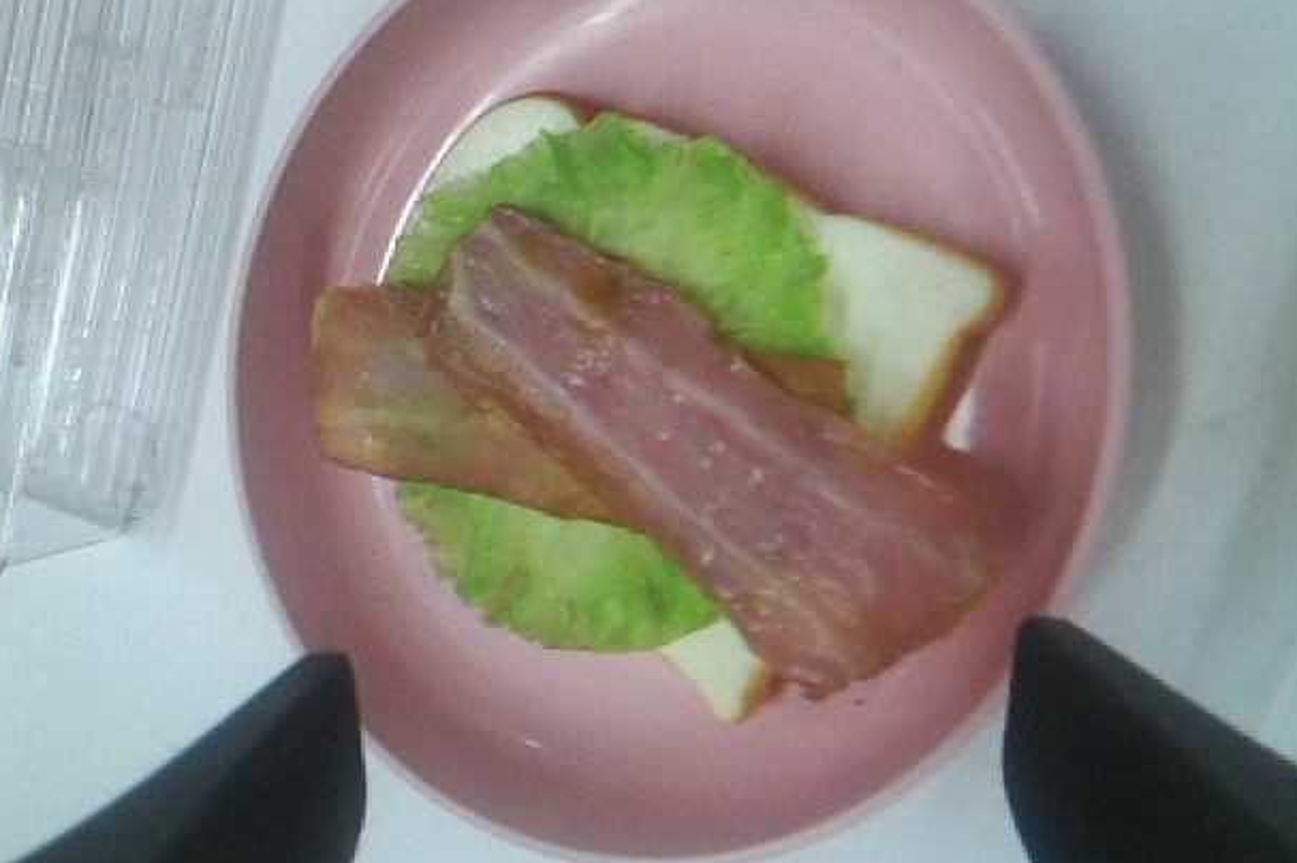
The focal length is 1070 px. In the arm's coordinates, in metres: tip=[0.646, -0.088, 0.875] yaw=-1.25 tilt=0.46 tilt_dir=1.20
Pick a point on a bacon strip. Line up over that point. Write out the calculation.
Bacon strip: pixel (840, 554)
Going straight down, the gripper lands at: (821, 561)
Gap right in the image ≈ 0.004 m
Gap up in the image ≈ 0.002 m
Image right, in the arm's axes = (cos(yaw), sin(yaw)) = (cos(-1.25), sin(-1.25)) = (0.315, -0.949)
Image up, in the arm's axes = (-sin(yaw), cos(yaw)) = (0.949, 0.315)
Move = gap right × image right + gap up × image up = 0.004 × (0.315, -0.949) + 0.002 × (0.949, 0.315) = (0.003, -0.003) m
Target = tip + move = (0.646, -0.088) + (0.003, -0.003) = (0.649, -0.091) m
Length of the move = √(0.003² + (-0.003)²) = 0.004 m
Lined up before moving (within 0.02 m)? 0.004 < 0.02, so yes
